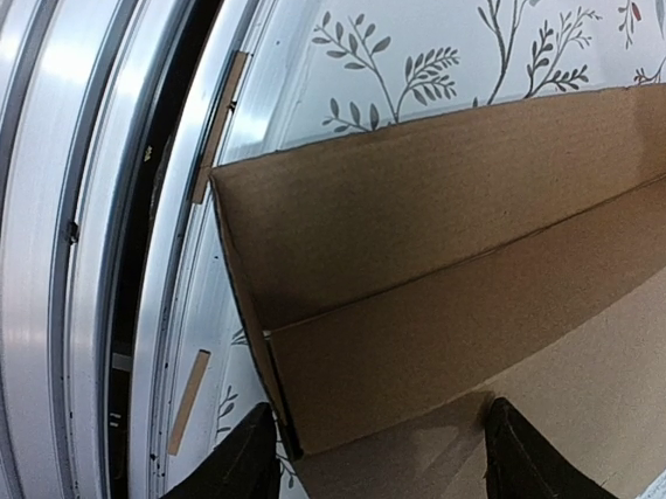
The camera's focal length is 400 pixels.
To center the box at 541,253 on the gripper's axis, what sideways and vertical motion is required? Use millimeters.
Answer: right by 60, up by 17
How far should the end effector advance along its axis to be level with the box at 541,253? Use millimeters. Digits only.
Answer: 56
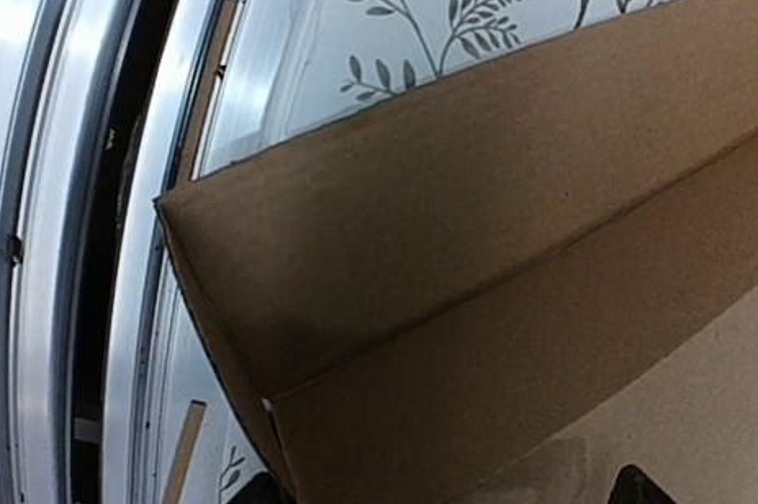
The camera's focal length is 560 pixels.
To center the box at 591,256 on the gripper's axis, what sideways and vertical motion is required? Use millimeters.
Answer: right by 39, up by 16
How far should the end effector advance along its axis to be level with the box at 591,256? Use millimeters. Digits only.
Answer: 63
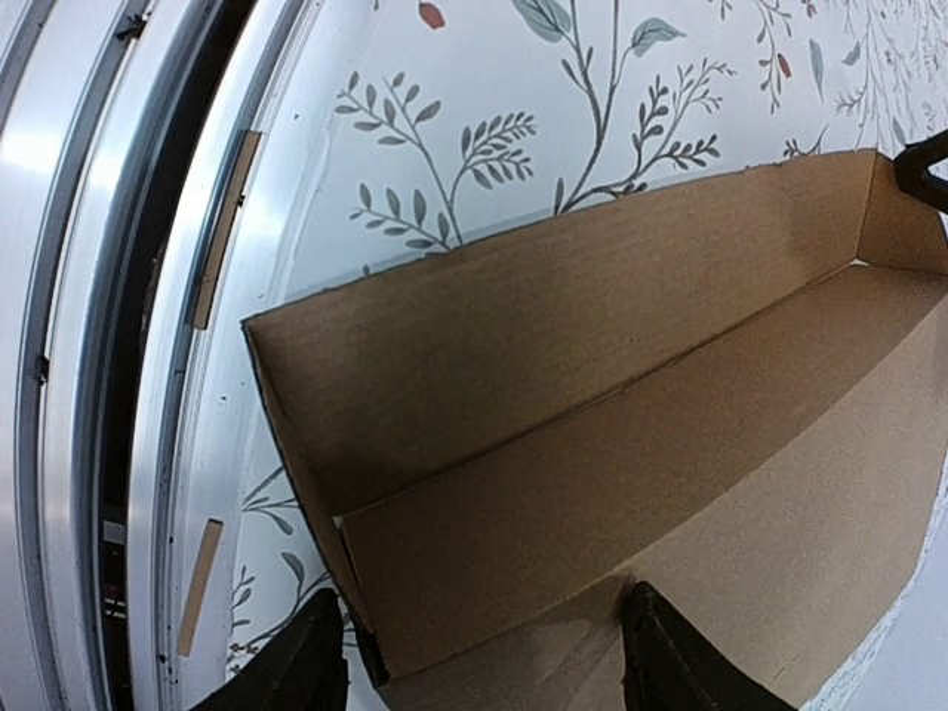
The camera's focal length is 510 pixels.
To center the box at 676,388 on the gripper's axis, what sideways and vertical motion is required? Use millimeters.
Answer: right by 58, up by 18
How far should the end effector advance along its axis to be level with the box at 676,388? Use millimeters. Digits only.
Answer: 61
